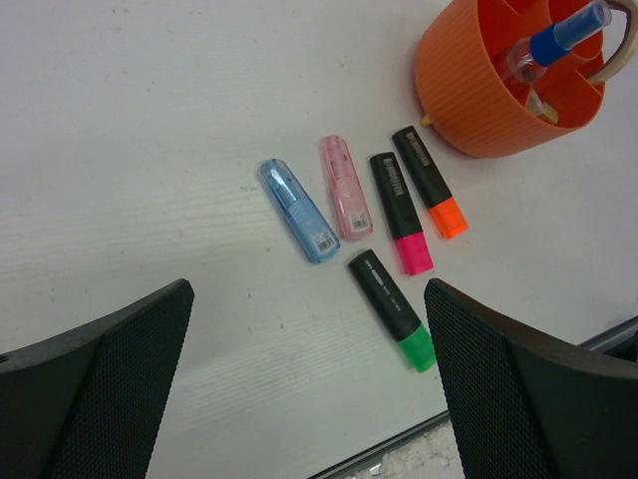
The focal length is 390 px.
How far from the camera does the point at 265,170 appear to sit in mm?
284

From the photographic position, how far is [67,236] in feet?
0.770

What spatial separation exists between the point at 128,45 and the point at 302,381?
0.266 m

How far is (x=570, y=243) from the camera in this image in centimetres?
42.6

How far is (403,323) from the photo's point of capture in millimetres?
304

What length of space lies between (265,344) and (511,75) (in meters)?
0.259

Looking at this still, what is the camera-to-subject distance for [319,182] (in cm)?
31.1

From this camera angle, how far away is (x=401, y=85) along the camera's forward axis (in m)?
0.361

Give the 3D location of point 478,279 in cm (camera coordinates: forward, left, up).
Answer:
(36.3, -14.3, -3.5)

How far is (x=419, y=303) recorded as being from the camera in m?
0.332

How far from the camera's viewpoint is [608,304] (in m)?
0.437

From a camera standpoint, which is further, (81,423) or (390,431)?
(390,431)

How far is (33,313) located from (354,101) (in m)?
0.278

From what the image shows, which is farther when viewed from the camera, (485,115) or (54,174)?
(485,115)

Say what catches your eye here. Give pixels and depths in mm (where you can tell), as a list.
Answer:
- cream tape roll (624, 52)
- pastel blue marker (299, 211): 286 mm
- blue-capped marker (566, 28): 240 mm
- pastel pink marker (345, 187): 306 mm
- metal strip (399, 443): 301 mm

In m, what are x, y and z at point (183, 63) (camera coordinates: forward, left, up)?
(0.281, 0.103, 0.130)

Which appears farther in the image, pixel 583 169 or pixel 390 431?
pixel 583 169

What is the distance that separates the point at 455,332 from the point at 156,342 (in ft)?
0.298
